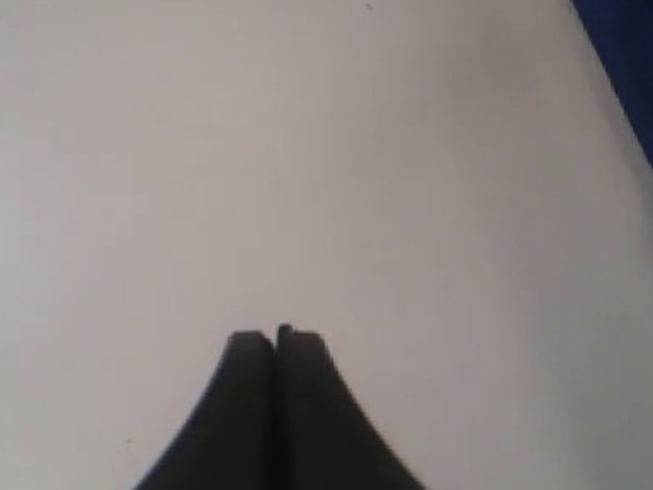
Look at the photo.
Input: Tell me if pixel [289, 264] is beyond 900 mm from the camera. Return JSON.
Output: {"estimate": false}
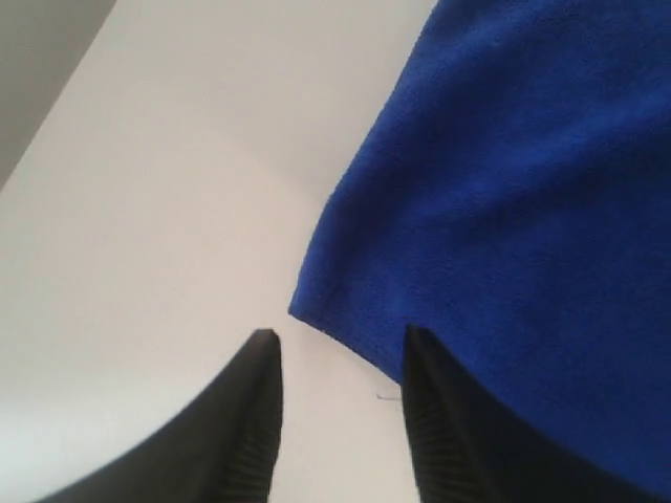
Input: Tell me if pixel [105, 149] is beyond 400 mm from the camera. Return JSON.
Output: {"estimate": false}
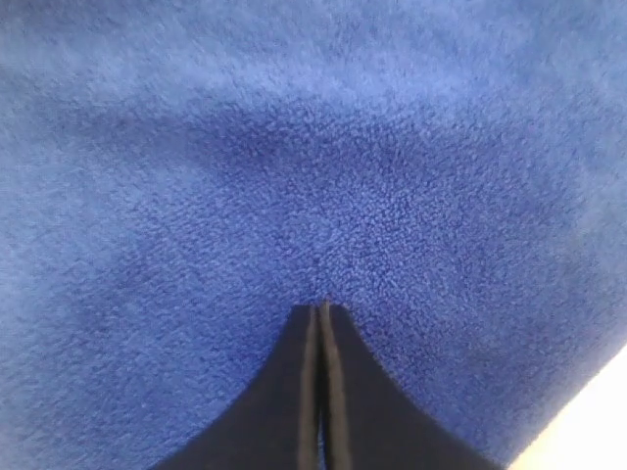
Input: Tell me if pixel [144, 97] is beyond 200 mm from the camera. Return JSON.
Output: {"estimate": false}
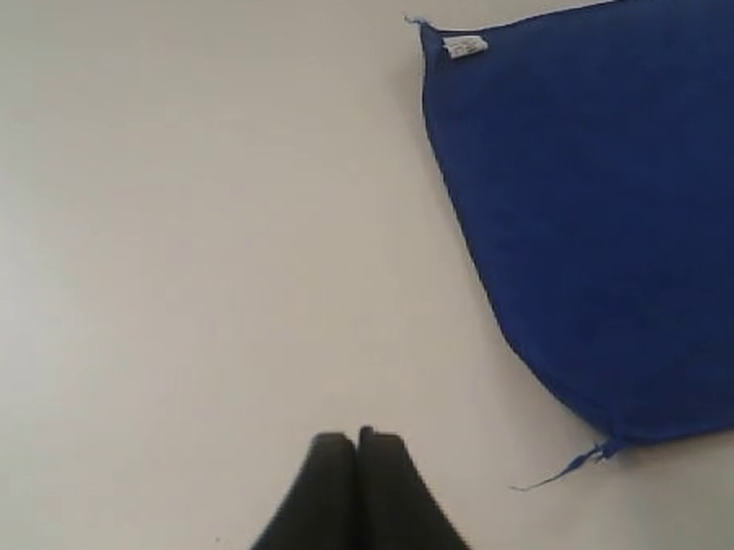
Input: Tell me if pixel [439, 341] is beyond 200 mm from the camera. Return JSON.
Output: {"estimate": true}
